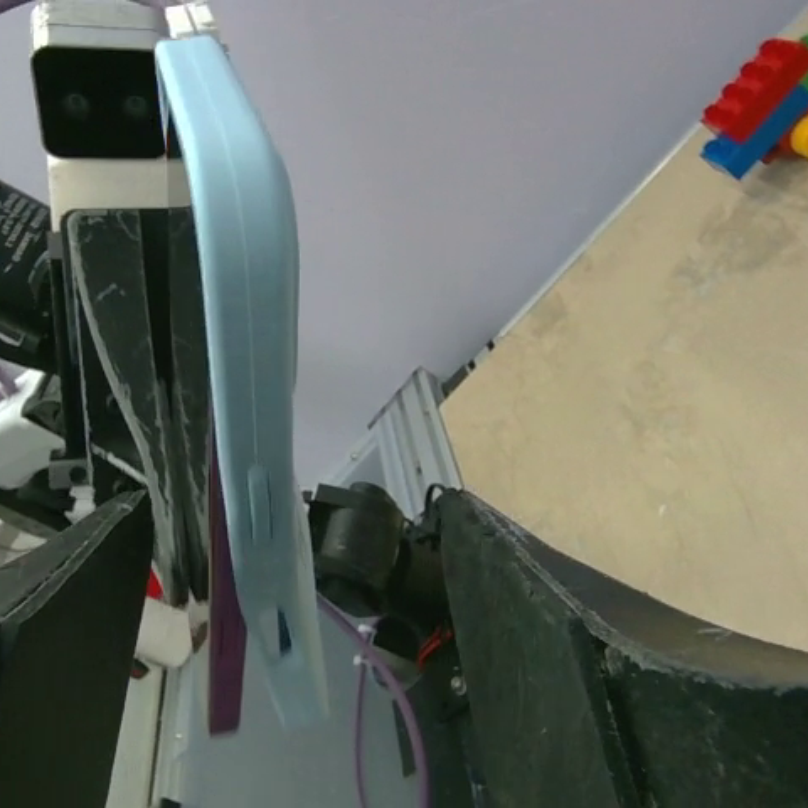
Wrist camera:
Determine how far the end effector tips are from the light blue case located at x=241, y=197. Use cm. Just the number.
7.5
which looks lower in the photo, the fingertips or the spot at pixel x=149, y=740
the spot at pixel x=149, y=740
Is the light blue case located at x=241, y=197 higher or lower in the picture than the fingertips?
higher
